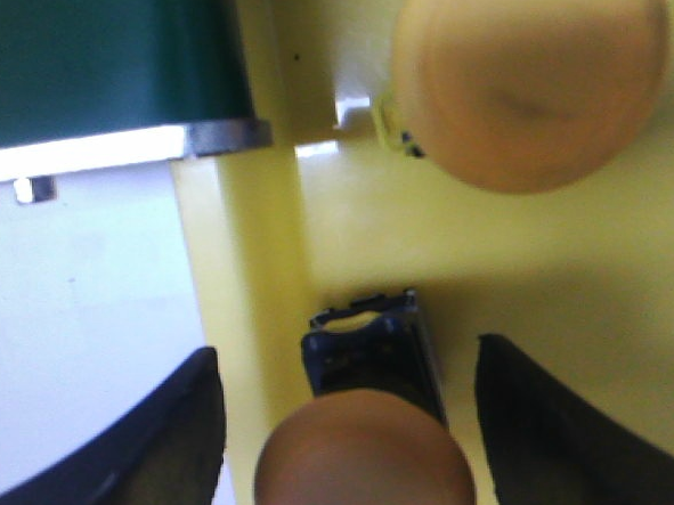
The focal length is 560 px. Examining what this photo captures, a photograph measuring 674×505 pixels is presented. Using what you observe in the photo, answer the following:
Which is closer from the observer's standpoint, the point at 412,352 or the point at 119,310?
the point at 412,352

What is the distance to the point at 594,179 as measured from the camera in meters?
0.150

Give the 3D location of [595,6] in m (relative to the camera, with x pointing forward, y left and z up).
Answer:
(0.074, -0.034, 0.033)

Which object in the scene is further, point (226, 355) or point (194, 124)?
point (226, 355)

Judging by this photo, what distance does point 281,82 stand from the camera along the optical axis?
0.154 m

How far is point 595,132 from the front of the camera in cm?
7.8

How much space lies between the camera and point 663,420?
16.1 cm

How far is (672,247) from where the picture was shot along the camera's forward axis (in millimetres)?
151

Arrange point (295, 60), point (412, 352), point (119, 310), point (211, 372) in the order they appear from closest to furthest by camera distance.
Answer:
1. point (211, 372)
2. point (412, 352)
3. point (295, 60)
4. point (119, 310)

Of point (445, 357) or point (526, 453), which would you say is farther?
point (445, 357)

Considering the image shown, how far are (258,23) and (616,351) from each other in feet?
0.436

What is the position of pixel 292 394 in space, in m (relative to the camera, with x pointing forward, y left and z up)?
(0.153, 0.012, -0.038)

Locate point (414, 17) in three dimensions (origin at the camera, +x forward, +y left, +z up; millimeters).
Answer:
(78, -11, 33)

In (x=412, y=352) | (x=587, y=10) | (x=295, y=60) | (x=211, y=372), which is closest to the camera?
(x=587, y=10)

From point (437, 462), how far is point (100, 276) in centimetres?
12.4

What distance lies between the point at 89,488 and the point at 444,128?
0.215 feet

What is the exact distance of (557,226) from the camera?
0.505 feet

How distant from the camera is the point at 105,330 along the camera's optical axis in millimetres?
180

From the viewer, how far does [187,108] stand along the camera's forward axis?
9.1cm

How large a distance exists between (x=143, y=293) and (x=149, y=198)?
0.030 m

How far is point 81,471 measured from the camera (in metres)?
0.074

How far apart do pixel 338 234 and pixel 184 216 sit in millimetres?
46

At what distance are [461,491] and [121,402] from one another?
12.7 cm
